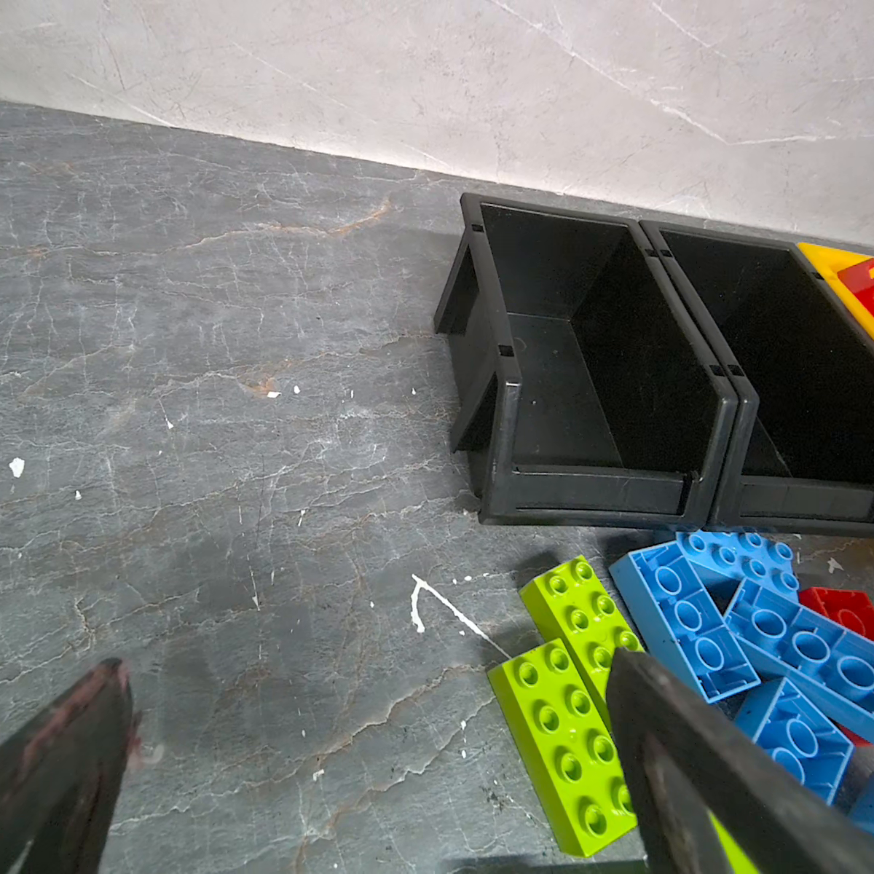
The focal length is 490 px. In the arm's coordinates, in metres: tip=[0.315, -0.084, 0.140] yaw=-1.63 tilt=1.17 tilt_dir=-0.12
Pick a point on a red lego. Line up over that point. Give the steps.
Red lego: pixel (850, 608)
Going straight down, the gripper lands at: (321, 780)
Offset right in the picture ≈ 0.275 m
Offset up in the picture ≈ 0.071 m
Picture right, in the arm's axes = (cos(yaw), sin(yaw)) = (cos(-1.63), sin(-1.63)) = (-0.059, -0.998)
Picture up, in the arm's axes = (-sin(yaw), cos(yaw)) = (0.998, -0.059)
Move = offset right × picture right + offset up × picture up = 0.275 × (-0.059, -0.998) + 0.071 × (0.998, -0.059) = (0.055, -0.279) m
Target = tip + move = (0.315, -0.084) + (0.055, -0.279) = (0.370, -0.363) m
Length of the move = √(0.055² + (-0.279)²) = 0.284 m
Lined up to begin with (within 0.02 m)? 0.284 ≥ 0.02, so no
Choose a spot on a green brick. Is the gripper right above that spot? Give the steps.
Green brick: pixel (568, 602)
Going straight down, the gripper lands at: (321, 780)
Offset right in the picture ≈ 0.110 m
Offset up in the picture ≈ 0.064 m
Picture right, in the arm's axes = (cos(yaw), sin(yaw)) = (cos(-1.63), sin(-1.63)) = (-0.059, -0.998)
Picture up, in the arm's axes = (-sin(yaw), cos(yaw)) = (0.998, -0.059)
Move = offset right × picture right + offset up × picture up = 0.110 × (-0.059, -0.998) + 0.064 × (0.998, -0.059) = (0.057, -0.114) m
Target = tip + move = (0.315, -0.084) + (0.057, -0.114) = (0.372, -0.198) m
Length of the move = √(0.057² + (-0.114)²) = 0.127 m
Lined up (within 0.02 m)? 0.127 ≥ 0.02, so no
